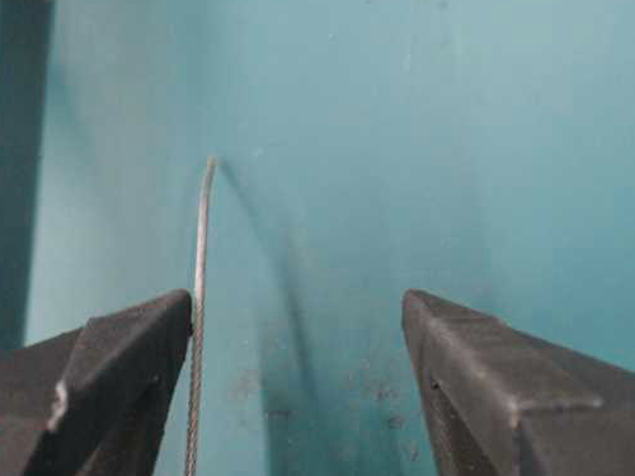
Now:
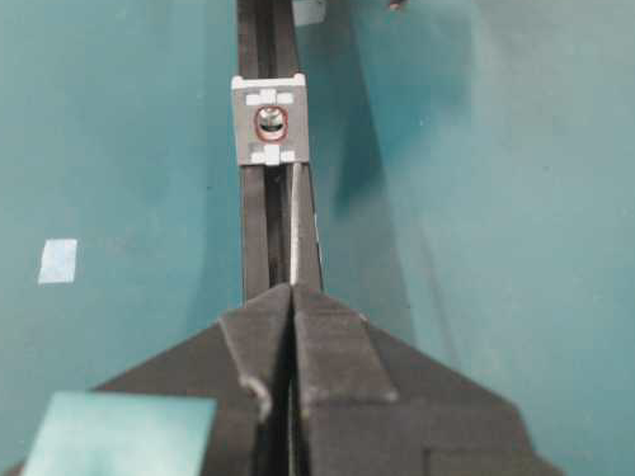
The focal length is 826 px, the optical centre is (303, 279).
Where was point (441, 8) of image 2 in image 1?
out of view
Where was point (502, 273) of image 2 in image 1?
[157, 115]
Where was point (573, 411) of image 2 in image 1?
hidden
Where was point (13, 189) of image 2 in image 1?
out of view
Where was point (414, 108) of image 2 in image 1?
out of view
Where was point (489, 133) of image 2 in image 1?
out of view
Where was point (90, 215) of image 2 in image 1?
out of view
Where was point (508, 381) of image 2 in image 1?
[125, 257]
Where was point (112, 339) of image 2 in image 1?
out of view
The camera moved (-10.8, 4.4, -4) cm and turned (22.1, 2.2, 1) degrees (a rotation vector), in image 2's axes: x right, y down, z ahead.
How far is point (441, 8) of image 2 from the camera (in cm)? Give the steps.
In image 1: out of view, so can't triangulate
Estimated depth ≈ 34.7 cm
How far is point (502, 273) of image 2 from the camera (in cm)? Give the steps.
In image 1: (157, 115)
Lens distortion: small
Corrected for the turn = (157, 115) rotated by (-22.1, -2.2, -1) degrees = (124, 441)
Disparity in x = 124 − 502 = -378 px
Pixels from centre = 124 − 303 = -179 px
Depth = (focal length × move right − pixels from centre × move ahead) ÷ disparity = (826 × (-10.8) − (-179) × (-4)) ÷ (-378) = (-8920.8 − 716) ÷ (-378) = -9636.8 ÷ (-378) = 25.5 cm
